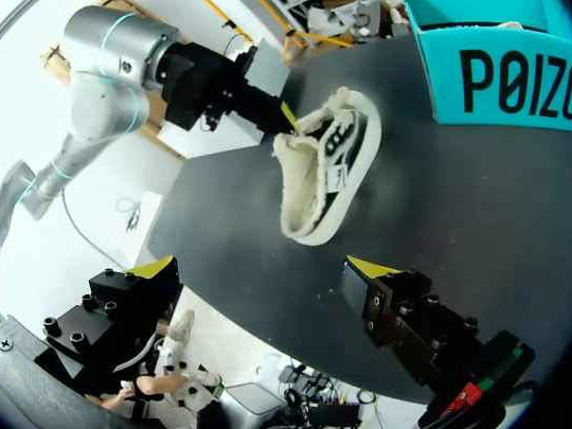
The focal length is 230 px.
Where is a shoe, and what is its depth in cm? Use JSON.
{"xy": [325, 159], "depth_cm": 26.6}
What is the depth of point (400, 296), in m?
0.064
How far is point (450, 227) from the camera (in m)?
0.190
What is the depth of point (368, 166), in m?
0.307
